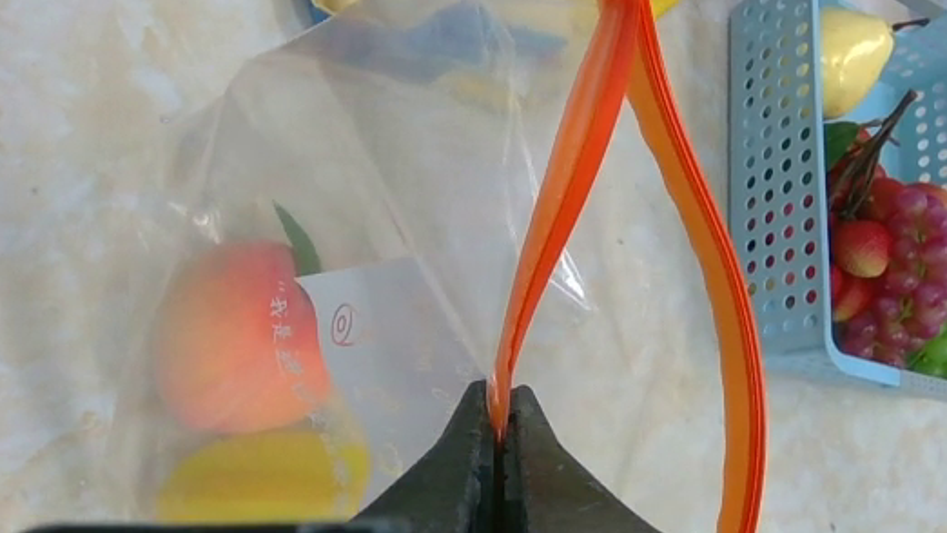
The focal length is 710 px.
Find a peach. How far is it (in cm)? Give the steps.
Location: (233, 343)
Endpoints: (214, 249), (253, 430)
Size in pixels = sqrt((253 - 214)**2 + (430 - 249)**2) = 185 px
Real size ~ 8.6 cm
Depth = focal length * real size / size in pixels = 710 * 8.6 / 185 = 33.0 cm
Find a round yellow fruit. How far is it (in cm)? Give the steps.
Location: (282, 475)
Endpoints: (168, 480), (369, 474)
Size in pixels = sqrt((369 - 168)**2 + (480 - 474)**2) = 201 px
Real size ~ 8.7 cm
Depth = focal length * real size / size in pixels = 710 * 8.7 / 201 = 30.7 cm
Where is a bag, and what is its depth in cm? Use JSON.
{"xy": [374, 203], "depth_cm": 36.8}
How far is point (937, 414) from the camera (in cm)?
55.8
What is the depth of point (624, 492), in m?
0.409
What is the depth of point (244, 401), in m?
0.320
